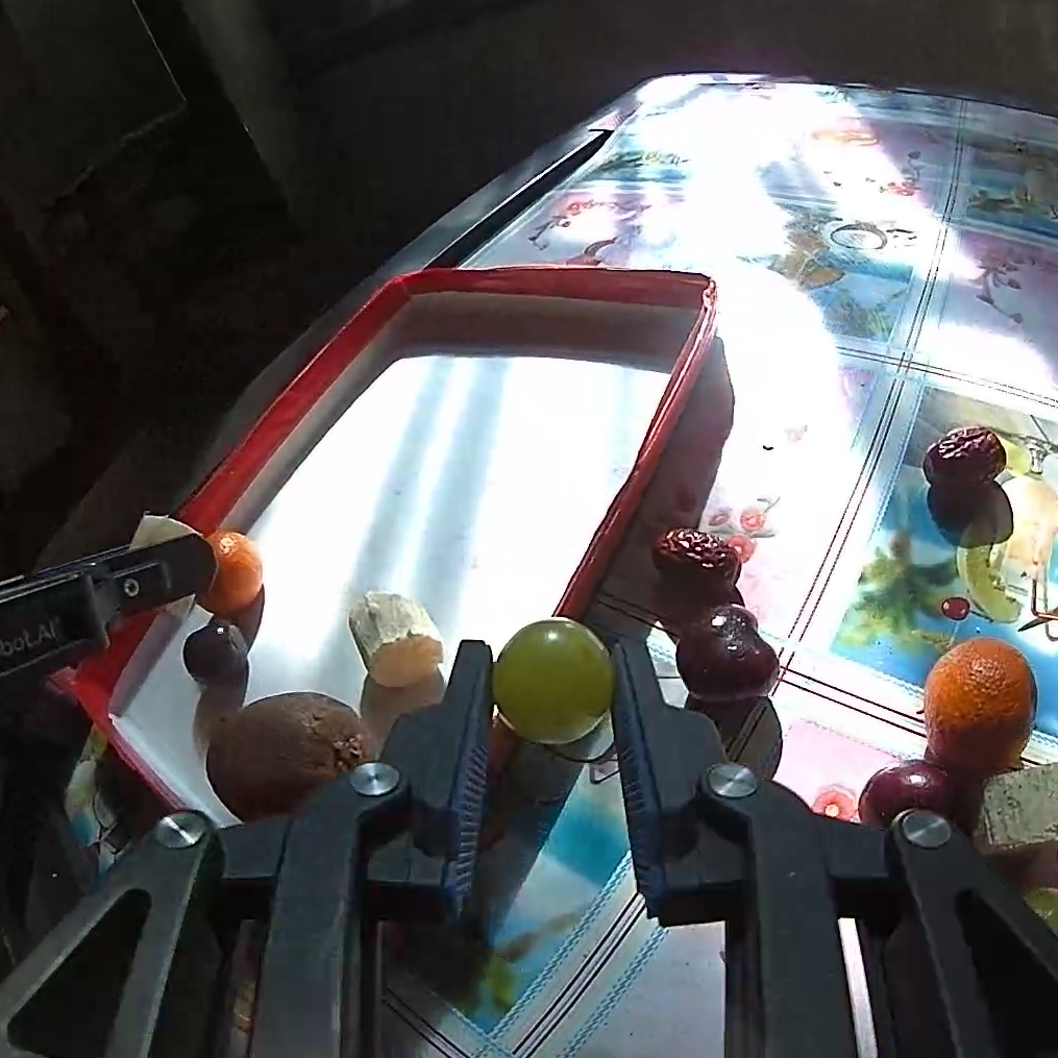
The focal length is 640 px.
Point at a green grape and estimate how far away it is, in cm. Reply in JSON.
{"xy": [551, 675], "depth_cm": 11.5}
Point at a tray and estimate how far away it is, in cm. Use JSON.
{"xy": [464, 454], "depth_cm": 28.3}
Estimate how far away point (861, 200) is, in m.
0.34
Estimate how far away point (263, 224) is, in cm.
156.8
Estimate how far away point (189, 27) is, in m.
1.16
